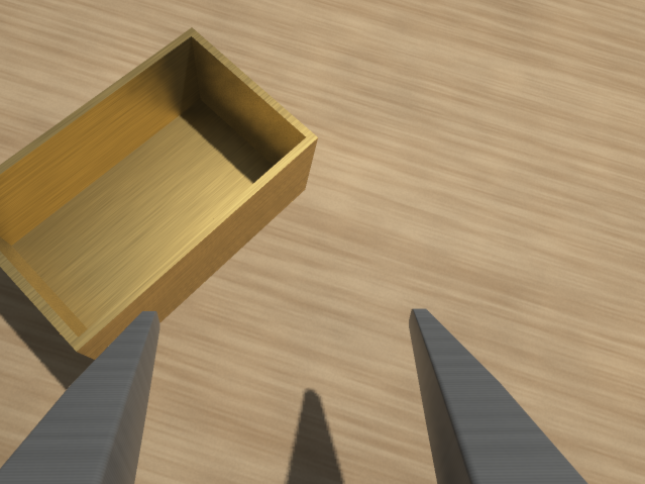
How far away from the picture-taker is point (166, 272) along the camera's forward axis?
153 millimetres

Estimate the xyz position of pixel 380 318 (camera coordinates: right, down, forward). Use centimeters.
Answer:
(2.2, 3.0, 20.1)

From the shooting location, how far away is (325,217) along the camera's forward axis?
21.2 cm

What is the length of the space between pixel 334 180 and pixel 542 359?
108 mm

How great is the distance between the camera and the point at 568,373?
0.204 m

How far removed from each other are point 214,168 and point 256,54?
0.064 meters

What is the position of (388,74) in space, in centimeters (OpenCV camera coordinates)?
(3.0, -7.8, 24.1)

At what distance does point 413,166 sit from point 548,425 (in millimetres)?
114

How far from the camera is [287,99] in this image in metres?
0.229

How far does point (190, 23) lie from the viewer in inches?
9.28

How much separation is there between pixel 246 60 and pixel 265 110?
0.063m

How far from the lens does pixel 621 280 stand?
22.1cm

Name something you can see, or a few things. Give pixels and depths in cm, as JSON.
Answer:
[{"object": "tray", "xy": [139, 192], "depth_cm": 20.1}]

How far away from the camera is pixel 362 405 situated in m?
0.189

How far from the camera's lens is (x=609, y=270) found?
8.73 inches

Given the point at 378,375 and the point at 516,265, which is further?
the point at 516,265
